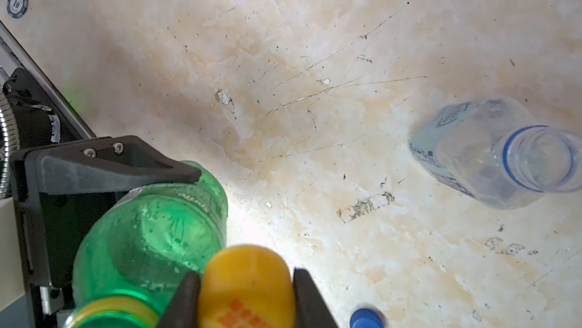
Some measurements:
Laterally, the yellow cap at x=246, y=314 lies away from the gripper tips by 1 mm left.
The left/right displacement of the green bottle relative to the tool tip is 37 mm left.
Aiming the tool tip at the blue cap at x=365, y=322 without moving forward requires 114 mm right and 208 mm down.
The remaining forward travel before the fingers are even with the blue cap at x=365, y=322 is 120 mm.
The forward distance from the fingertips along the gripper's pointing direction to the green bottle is 27 mm.
